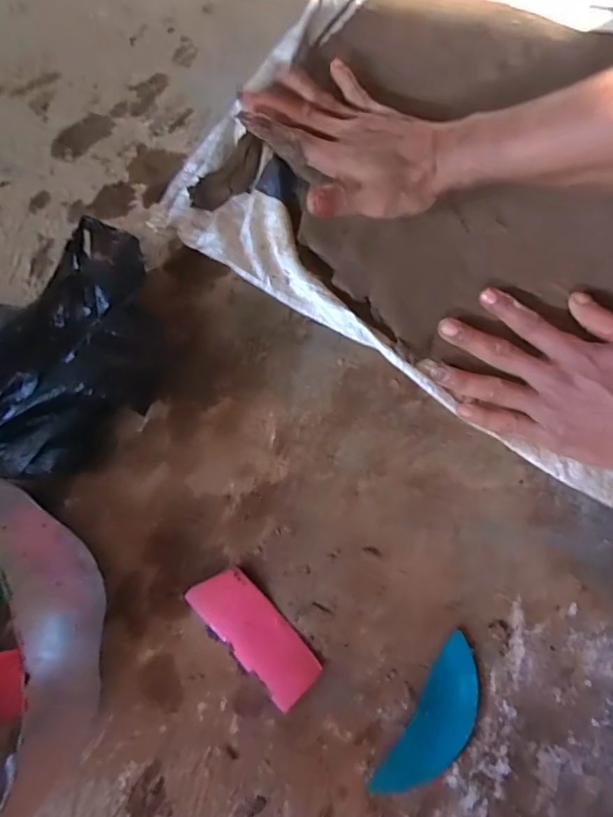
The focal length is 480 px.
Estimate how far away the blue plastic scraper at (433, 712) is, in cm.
34.5
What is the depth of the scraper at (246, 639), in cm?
35.8
